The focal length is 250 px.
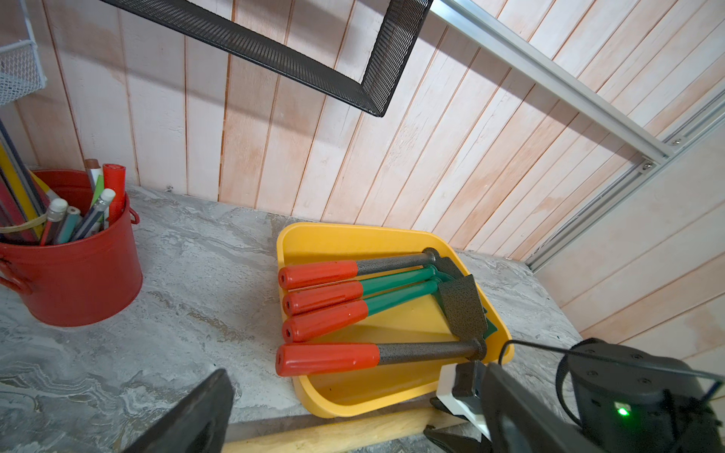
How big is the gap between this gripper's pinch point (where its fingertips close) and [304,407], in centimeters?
24.0

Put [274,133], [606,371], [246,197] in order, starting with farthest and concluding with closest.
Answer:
1. [246,197]
2. [274,133]
3. [606,371]

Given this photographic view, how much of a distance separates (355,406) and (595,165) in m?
0.739

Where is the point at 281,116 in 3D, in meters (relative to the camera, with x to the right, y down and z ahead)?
(-0.118, -0.172, 0.405)

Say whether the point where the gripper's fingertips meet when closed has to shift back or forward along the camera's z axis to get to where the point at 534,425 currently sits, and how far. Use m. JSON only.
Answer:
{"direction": "back", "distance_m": 0.028}

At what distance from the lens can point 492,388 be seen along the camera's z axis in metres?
0.087

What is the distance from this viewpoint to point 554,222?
707 millimetres

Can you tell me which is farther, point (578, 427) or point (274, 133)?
point (274, 133)

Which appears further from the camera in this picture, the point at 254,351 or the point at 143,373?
the point at 254,351

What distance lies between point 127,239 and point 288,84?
27.9 centimetres

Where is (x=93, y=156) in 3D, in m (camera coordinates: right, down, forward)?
(-0.396, -0.107, 0.383)

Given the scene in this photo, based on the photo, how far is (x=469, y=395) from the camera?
20.5cm

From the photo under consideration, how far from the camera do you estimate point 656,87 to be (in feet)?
1.623

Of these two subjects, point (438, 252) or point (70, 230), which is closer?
point (70, 230)

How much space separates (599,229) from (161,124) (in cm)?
98.5

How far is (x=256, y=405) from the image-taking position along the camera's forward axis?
27.0 cm

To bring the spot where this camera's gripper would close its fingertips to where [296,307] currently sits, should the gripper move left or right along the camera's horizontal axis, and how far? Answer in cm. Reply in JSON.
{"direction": "left", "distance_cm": 6.1}

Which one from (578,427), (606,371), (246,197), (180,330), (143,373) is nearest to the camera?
(606,371)

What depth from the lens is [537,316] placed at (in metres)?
0.592

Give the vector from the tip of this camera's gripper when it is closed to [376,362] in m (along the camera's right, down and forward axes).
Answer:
(0.022, 0.080, 0.177)

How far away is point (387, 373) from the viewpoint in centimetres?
34.7

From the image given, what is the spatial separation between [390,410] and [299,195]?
36.4cm

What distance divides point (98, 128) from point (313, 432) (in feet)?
1.557

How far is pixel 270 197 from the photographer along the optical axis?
1.603 feet

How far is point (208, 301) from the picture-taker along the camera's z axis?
1.061 feet

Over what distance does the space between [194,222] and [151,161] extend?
0.393ft

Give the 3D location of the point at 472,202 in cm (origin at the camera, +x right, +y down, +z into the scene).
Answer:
(27.5, -6.5, 60.1)
